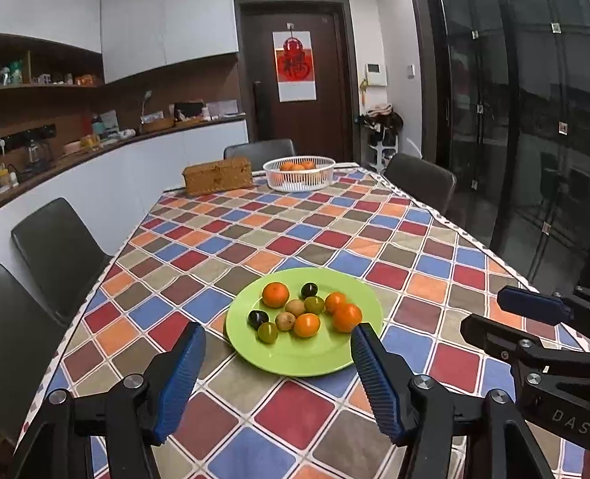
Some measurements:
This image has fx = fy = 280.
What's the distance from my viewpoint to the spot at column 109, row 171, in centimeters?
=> 141.5 cm.
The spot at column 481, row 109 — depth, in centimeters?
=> 129.3 cm.
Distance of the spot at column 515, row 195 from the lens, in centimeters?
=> 115.6 cm.
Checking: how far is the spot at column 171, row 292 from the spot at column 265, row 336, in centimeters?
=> 23.0 cm.
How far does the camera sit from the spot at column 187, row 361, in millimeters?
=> 94 mm.
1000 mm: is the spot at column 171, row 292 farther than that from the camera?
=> No.
